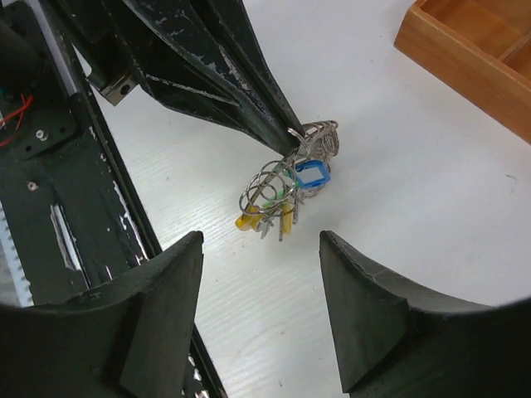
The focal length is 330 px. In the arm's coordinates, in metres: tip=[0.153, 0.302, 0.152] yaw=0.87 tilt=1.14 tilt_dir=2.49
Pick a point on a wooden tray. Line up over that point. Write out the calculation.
Wooden tray: pixel (489, 62)
Where the gripper would land: (279, 258)
Error right in the picture ≈ 0.172 m
Error up in the picture ≈ 0.150 m
Picture right, in the arm's axes = (cos(yaw), sin(yaw)) = (cos(0.87), sin(0.87)) = (0.645, 0.764)
Picture up, in the arm's axes = (-sin(yaw), cos(yaw)) = (-0.764, 0.645)
Move = error right · picture right + error up · picture up = 0.172 · (0.645, 0.764) + 0.150 · (-0.764, 0.645) = (-0.004, 0.228) m
Goal = tip + move = (0.153, 0.302) + (-0.004, 0.228) = (0.149, 0.530) m
Length of the move = √((-0.004)² + 0.228²) = 0.228 m
Lined up before moving (within 0.02 m)? 0.228 ≥ 0.02, so no
